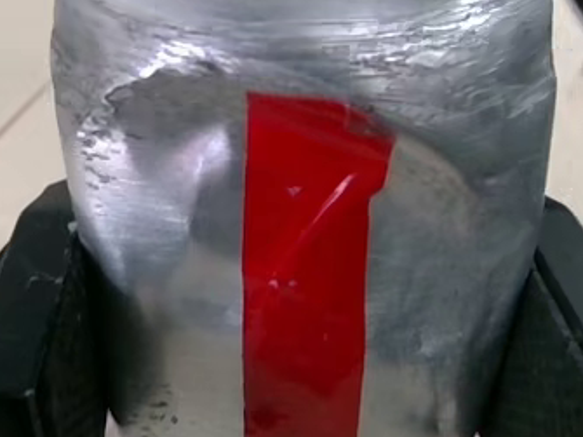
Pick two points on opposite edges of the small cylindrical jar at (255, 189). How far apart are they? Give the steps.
True span ≈ 4.6 cm
Edges: (70, 189), (543, 189)
Span in pixels = 543 − 70 = 473 px
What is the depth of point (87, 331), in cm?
7.3
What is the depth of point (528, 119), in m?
0.062
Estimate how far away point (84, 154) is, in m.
0.066
